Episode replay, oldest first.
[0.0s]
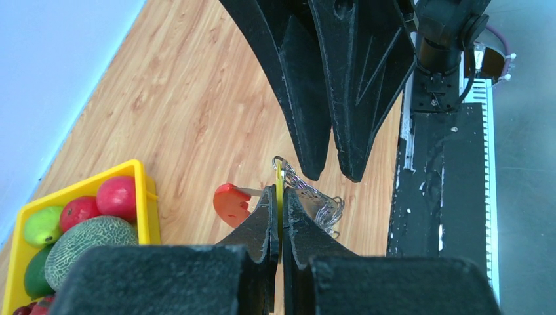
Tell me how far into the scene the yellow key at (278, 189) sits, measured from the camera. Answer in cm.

Depth: 13.0 centimetres.

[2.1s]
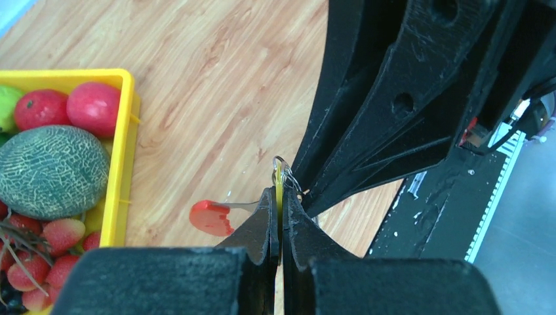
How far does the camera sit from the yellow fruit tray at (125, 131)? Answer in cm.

38.3 centimetres, roughly.

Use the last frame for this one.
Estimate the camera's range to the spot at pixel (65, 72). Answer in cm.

Close to 40.1 centimetres.

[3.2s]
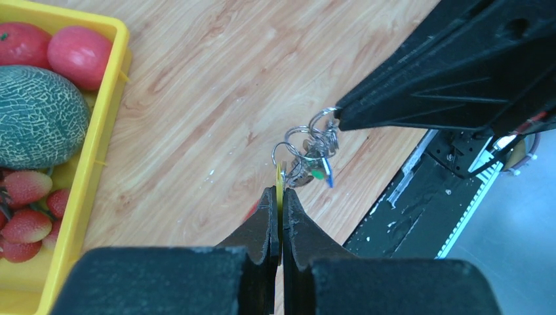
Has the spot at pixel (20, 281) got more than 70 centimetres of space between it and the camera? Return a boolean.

False

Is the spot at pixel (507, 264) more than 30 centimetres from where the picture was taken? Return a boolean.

True

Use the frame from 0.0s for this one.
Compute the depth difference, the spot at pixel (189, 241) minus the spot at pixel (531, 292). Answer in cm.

Around 13.4 centimetres deeper.

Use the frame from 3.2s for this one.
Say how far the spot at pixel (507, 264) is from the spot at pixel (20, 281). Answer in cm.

Approximately 67.9 centimetres.

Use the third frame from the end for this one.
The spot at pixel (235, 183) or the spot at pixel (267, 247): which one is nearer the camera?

The spot at pixel (267, 247) is nearer the lens.

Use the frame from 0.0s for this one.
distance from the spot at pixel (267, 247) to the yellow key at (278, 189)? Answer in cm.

They're about 5.2 centimetres apart.

